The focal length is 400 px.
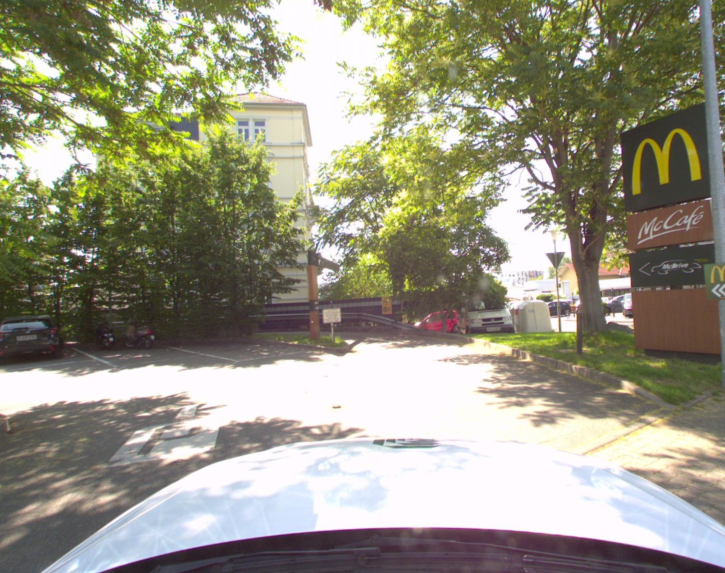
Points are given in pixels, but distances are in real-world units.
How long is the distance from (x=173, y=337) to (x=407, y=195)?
13.0 m

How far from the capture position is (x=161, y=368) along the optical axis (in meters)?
11.5

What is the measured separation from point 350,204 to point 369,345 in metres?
8.89

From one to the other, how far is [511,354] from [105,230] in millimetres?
15615

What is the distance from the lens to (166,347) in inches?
657

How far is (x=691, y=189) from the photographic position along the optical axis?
6319 millimetres

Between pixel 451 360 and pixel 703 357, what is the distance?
486cm

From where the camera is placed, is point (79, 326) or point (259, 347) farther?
point (79, 326)

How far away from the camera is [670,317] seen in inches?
262

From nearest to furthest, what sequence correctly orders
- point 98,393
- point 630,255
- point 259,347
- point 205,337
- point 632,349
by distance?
1. point 630,255
2. point 632,349
3. point 98,393
4. point 259,347
5. point 205,337

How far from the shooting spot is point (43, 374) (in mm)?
11659

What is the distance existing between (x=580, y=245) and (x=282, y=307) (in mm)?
15822

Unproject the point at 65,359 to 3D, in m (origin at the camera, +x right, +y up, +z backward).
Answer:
(-9.98, -2.46, -14.63)

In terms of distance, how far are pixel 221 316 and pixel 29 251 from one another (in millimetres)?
10980

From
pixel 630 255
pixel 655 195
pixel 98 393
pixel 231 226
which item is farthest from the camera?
pixel 231 226

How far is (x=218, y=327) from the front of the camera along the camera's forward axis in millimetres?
17463

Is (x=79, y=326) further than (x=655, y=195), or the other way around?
(x=79, y=326)

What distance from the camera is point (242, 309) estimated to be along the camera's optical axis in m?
17.6

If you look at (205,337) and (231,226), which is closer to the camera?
(231,226)

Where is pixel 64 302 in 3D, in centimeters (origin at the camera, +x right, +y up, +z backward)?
(-1271, -69, -1861)

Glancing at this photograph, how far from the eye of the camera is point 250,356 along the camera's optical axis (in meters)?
12.9

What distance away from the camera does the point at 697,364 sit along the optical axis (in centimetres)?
611

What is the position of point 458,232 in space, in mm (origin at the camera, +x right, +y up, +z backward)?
(4184, 2246, -16615)
